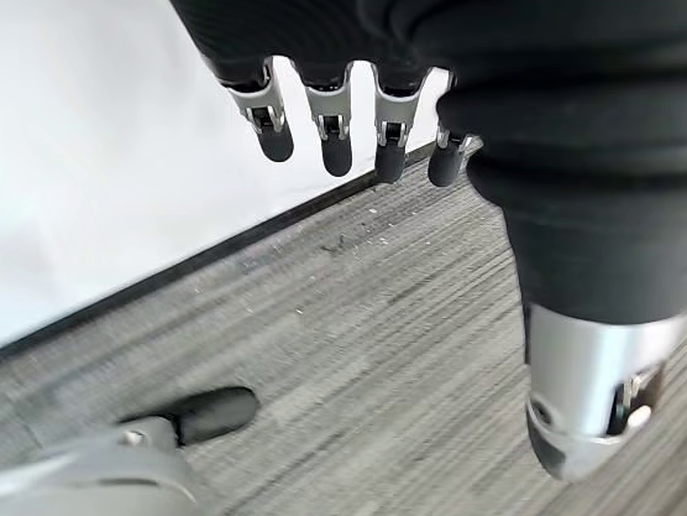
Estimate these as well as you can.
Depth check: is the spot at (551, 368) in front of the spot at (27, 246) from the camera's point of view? yes
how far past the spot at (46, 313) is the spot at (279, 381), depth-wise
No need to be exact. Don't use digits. eleven centimetres
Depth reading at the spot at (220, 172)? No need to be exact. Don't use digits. thirty-five centimetres
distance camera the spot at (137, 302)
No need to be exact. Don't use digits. fifty-five centimetres
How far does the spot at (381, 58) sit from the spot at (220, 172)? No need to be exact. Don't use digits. thirty centimetres
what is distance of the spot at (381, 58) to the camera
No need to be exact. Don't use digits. eight centimetres
